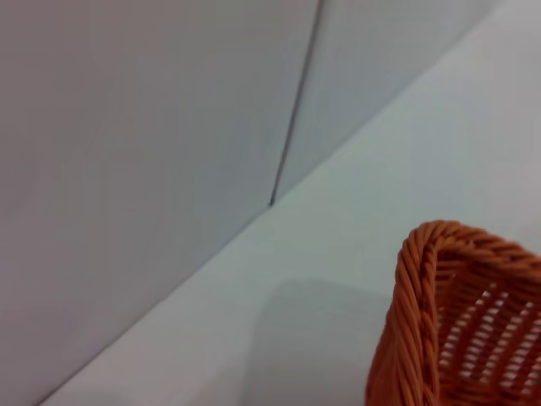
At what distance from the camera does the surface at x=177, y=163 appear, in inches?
10.3

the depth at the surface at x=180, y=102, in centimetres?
23.3

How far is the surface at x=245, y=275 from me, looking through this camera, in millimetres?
338

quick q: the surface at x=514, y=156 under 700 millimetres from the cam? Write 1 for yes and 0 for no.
1

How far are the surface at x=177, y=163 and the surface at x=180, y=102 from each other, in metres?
0.038

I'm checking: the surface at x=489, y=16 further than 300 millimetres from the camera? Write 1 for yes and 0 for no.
1

